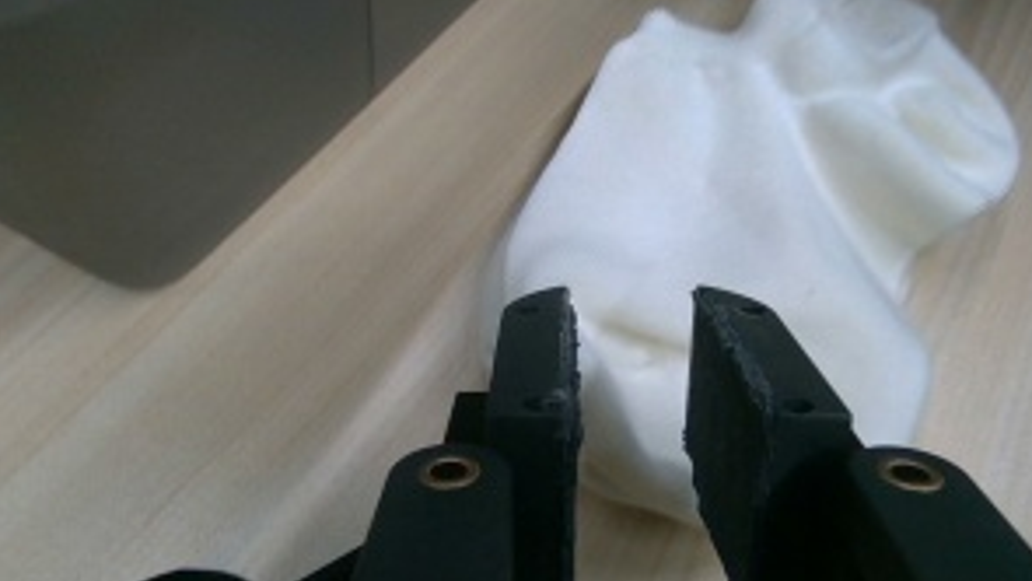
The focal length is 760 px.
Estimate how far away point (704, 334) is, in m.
0.093
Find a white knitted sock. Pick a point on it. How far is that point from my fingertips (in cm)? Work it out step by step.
Where the fingertips would meet: at (635, 344), depth ≈ 11.2 cm
White knitted sock: at (781, 152), depth ≈ 16.3 cm
Forward = object depth - fingertip depth = 16.3 - 11.2 = 5.1 cm
Right of the fingertips ≈ 3.6 cm
Down from the fingertips ≈ -3.8 cm
Distance = sqrt(forward^2 + right^2 + down^2) = sqrt(5.1^2 + 3.6^2 + (-3.8)^2) = 7.3 cm
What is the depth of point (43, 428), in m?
0.134
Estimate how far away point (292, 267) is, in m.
0.157
